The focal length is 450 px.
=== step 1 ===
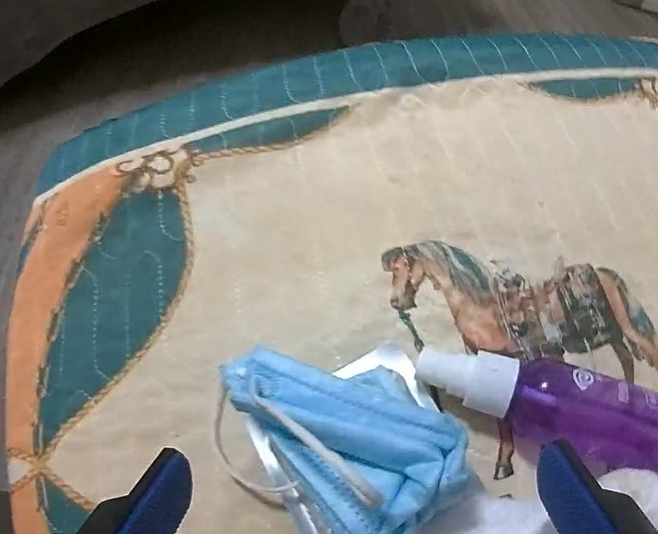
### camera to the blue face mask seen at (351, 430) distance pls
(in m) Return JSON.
{"result_m": 0.125}

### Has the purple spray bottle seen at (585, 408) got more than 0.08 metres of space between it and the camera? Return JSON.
{"result": true}

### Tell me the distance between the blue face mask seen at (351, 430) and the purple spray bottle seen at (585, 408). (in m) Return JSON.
{"result_m": 0.083}

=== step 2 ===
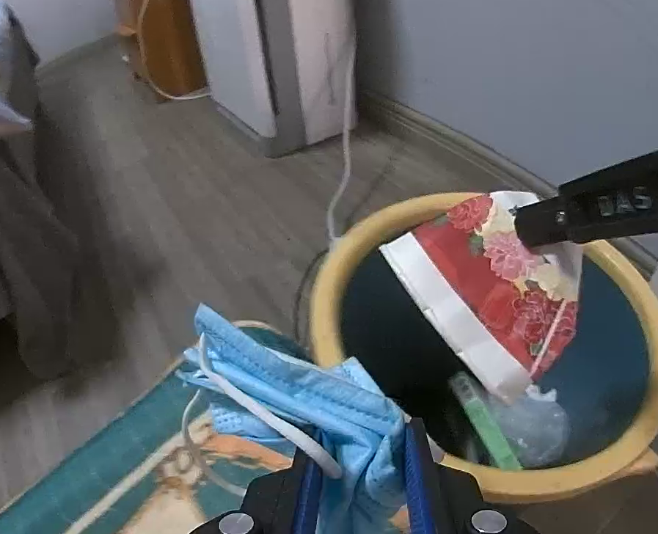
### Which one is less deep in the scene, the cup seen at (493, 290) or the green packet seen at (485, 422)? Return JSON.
{"result": "cup"}

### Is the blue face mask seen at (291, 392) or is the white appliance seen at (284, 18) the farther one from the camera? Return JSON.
{"result": "white appliance"}

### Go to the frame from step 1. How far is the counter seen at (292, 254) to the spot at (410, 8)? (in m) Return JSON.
{"result_m": 0.718}

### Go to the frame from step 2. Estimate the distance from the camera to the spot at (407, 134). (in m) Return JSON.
{"result_m": 0.970}

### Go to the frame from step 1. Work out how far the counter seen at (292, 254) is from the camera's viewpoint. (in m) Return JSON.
{"result_m": 0.208}

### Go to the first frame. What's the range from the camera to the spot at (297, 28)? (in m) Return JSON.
{"result_m": 0.713}

